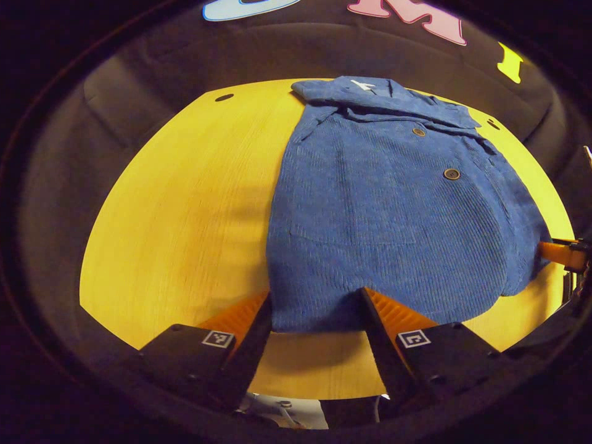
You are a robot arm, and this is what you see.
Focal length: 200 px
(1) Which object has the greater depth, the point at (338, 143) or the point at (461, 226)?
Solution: The point at (338, 143).
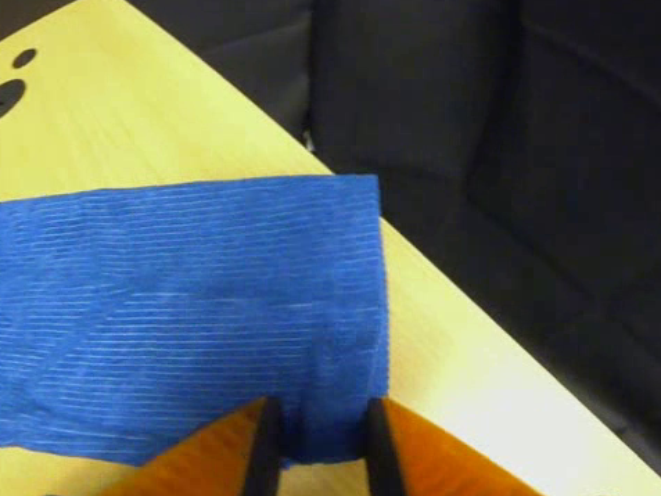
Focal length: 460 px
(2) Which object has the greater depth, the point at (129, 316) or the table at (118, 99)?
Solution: The table at (118, 99).
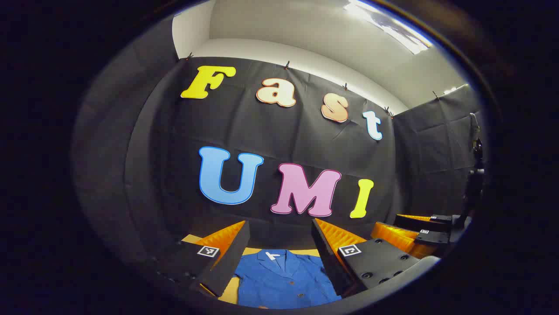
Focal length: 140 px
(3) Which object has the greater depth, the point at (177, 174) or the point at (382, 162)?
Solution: The point at (382, 162).
